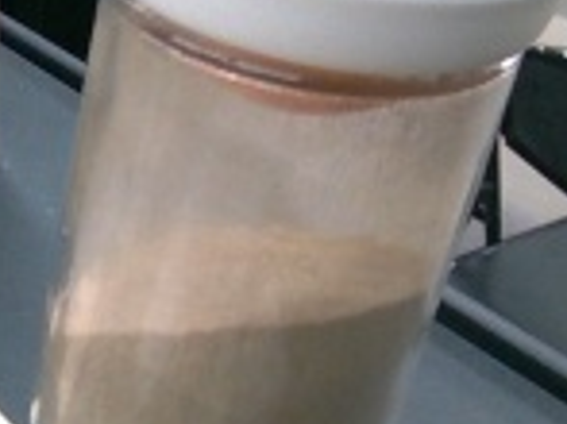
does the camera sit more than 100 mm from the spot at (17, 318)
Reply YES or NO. YES.
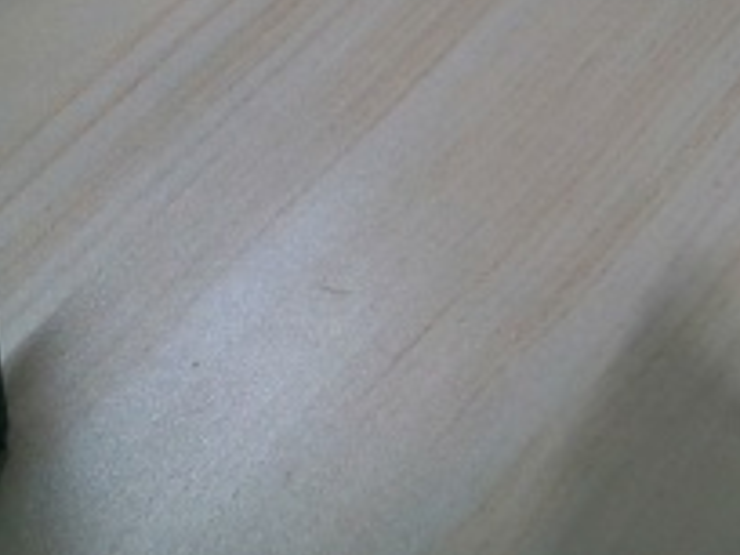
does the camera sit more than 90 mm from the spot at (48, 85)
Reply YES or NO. YES.
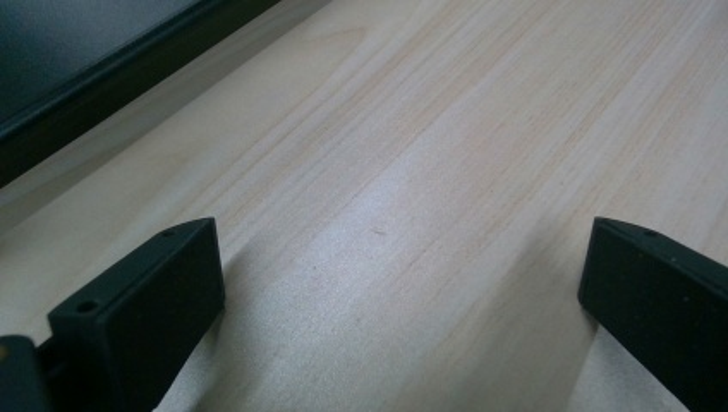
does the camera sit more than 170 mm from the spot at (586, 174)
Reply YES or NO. NO.
